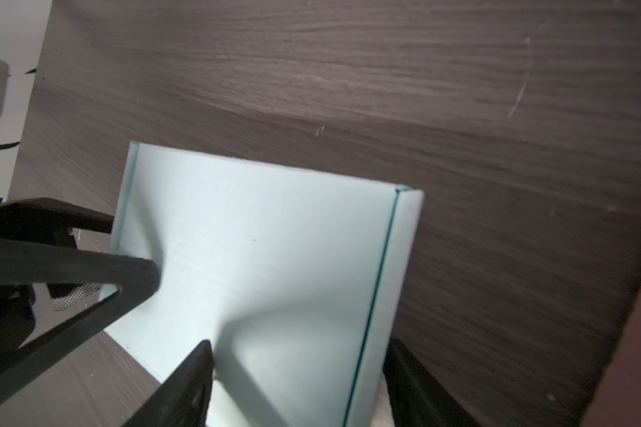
Vertically, in the gripper's view, how far is the box @ column 269, row 257 from the jaws' center line?
up: 3.5cm
How far must the jaws travel forward to reach the level of the box @ column 269, row 257?
0.9cm
Where's the box @ column 269, row 257 relative to the claw, left or right?
left
